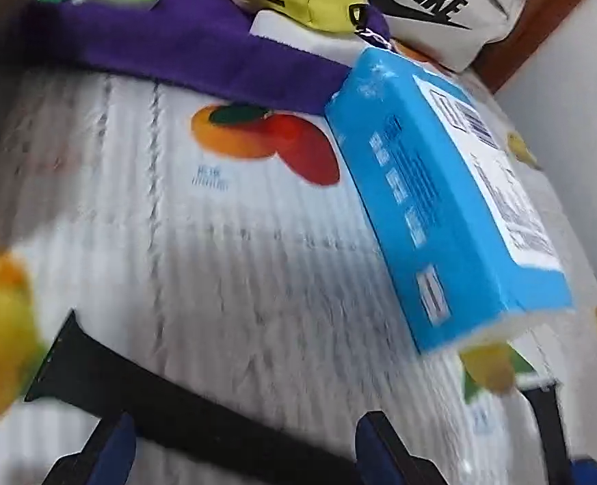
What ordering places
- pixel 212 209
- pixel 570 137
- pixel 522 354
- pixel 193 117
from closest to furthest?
pixel 212 209 < pixel 193 117 < pixel 522 354 < pixel 570 137

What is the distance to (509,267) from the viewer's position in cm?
15.4

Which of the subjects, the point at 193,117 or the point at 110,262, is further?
the point at 193,117

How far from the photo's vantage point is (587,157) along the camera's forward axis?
0.53 metres

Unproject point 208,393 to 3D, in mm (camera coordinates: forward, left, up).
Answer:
(127, 29, -49)

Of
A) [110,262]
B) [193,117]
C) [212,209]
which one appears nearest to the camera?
[110,262]

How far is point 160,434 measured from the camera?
0.11 metres

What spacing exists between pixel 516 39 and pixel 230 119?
653 mm

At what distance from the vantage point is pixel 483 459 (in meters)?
0.17

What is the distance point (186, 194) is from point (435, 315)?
0.12m

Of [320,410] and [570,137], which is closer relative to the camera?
[320,410]

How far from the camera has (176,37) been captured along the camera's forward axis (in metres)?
0.18

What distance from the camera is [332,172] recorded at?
22.6cm

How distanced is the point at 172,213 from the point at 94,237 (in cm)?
3.3

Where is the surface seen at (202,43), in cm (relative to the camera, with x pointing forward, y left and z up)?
(18.9, 4.4, 10.1)

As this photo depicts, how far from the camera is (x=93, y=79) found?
0.18m

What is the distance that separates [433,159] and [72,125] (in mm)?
158

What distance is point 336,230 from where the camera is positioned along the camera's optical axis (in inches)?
7.95

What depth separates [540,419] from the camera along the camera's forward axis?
0.15 meters

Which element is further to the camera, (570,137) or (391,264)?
(570,137)

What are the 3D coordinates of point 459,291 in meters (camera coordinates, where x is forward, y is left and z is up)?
(0.162, -0.066, -0.018)

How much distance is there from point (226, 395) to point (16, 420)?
2.70 inches

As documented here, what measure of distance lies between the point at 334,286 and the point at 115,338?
0.313 feet
